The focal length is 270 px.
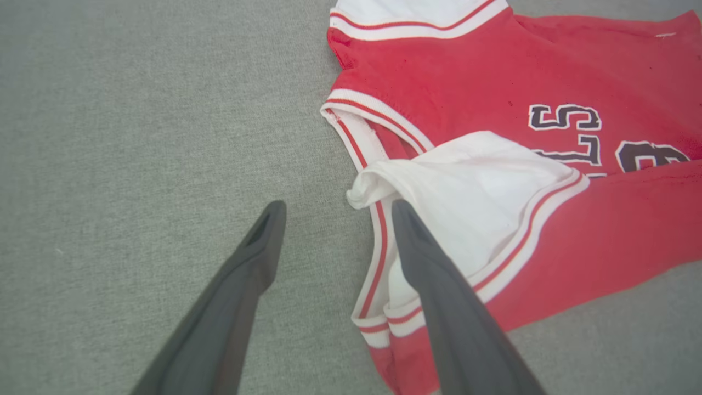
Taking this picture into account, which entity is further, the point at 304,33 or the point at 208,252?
the point at 304,33

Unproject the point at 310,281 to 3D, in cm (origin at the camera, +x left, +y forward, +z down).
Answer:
(2.4, 15.8, 5.4)

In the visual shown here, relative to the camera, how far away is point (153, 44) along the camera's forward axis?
20.9cm

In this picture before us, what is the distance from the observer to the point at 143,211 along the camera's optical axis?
16.1cm

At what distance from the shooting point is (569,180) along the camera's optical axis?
176 millimetres

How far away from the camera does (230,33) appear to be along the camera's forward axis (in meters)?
0.218

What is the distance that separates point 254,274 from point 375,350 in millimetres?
107

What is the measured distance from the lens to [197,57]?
0.675 ft

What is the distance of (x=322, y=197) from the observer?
0.175 meters

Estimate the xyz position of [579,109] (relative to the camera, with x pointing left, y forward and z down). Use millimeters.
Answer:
(-196, 221, -68)

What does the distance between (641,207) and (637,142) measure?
0.065m

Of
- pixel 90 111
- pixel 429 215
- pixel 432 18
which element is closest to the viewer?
pixel 429 215

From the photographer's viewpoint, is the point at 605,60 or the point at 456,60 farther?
the point at 605,60

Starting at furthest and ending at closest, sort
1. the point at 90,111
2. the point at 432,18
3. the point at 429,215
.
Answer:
the point at 432,18, the point at 90,111, the point at 429,215

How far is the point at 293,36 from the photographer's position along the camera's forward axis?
22.2 cm

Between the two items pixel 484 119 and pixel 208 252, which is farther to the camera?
pixel 484 119

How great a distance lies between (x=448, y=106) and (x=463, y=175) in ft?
0.227

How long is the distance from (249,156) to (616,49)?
0.366 metres

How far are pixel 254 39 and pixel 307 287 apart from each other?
7.83 inches

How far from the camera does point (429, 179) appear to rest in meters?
0.154

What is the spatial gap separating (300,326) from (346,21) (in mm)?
219

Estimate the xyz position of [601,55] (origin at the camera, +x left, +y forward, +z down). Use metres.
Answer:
(-0.246, 0.249, -0.132)

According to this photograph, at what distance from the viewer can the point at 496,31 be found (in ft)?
0.762
